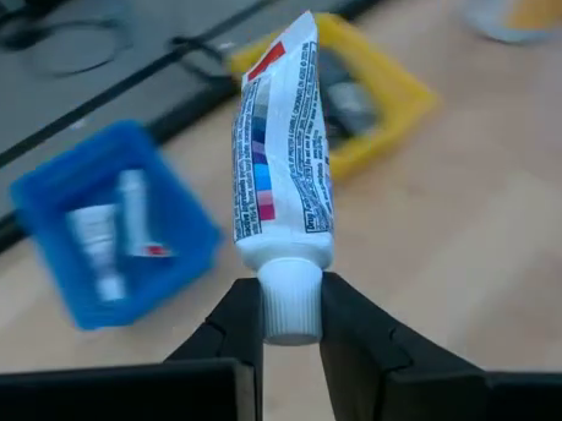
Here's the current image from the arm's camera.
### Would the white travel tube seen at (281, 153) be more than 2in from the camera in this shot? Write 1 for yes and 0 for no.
1

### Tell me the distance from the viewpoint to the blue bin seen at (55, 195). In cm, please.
33.4

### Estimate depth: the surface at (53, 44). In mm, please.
1840

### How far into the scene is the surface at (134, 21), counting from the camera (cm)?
189.5

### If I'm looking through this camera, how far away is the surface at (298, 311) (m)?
0.094

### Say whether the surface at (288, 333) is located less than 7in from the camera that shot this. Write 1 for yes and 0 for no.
1

